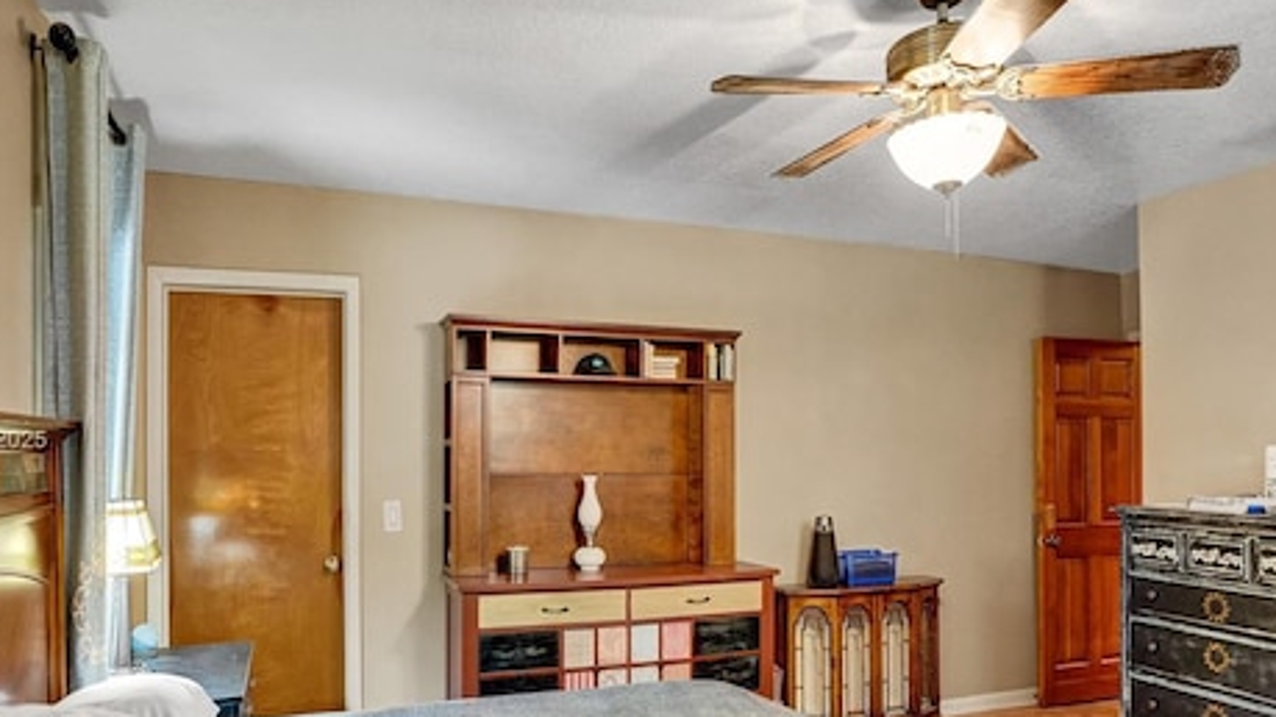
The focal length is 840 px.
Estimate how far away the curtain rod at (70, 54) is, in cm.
218.2
